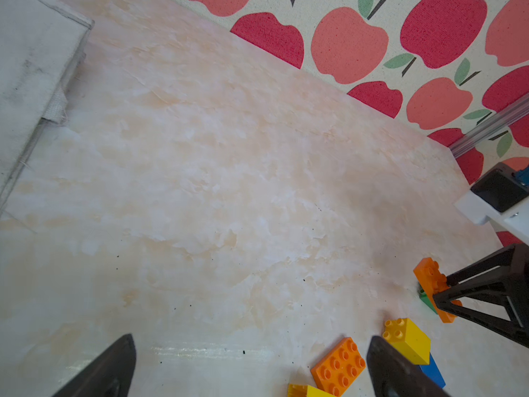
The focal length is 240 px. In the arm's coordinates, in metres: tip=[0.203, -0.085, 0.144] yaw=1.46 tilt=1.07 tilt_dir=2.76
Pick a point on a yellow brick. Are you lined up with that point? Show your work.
Yellow brick: at (404, 336)
Going straight down, the gripper lands at: (177, 355)
Error right in the image ≈ 0.255 m
Error up in the image ≈ 0.019 m
Image right, in the arm's axes = (cos(yaw), sin(yaw)) = (cos(1.46), sin(1.46)) = (0.111, 0.994)
Image up, in the arm's axes = (-sin(yaw), cos(yaw)) = (-0.994, 0.111)
Move = error right × image right + error up × image up = 0.255 × (0.111, 0.994) + 0.019 × (-0.994, 0.111) = (0.009, 0.256) m
Target = tip + move = (0.203, -0.085) + (0.009, 0.256) = (0.212, 0.171) m
Length of the move = √(0.009² + 0.256²) = 0.256 m
Lined up (within 0.02 m)? 0.256 ≥ 0.02, so no
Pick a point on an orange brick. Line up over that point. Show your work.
Orange brick: at (340, 368)
Going straight down, the gripper lands at: (177, 355)
Error right in the image ≈ 0.163 m
Error up in the image ≈ -0.011 m
Image right, in the arm's axes = (cos(yaw), sin(yaw)) = (cos(1.46), sin(1.46)) = (0.111, 0.994)
Image up, in the arm's axes = (-sin(yaw), cos(yaw)) = (-0.994, 0.111)
Move = error right × image right + error up × image up = 0.163 × (0.111, 0.994) + (-0.011) × (-0.994, 0.111) = (0.029, 0.161) m
Target = tip + move = (0.203, -0.085) + (0.029, 0.161) = (0.232, 0.076) m
Length of the move = √(0.029² + 0.161²) = 0.164 m
Lined up to begin with (within 0.02 m)? 0.164 ≥ 0.02, so no
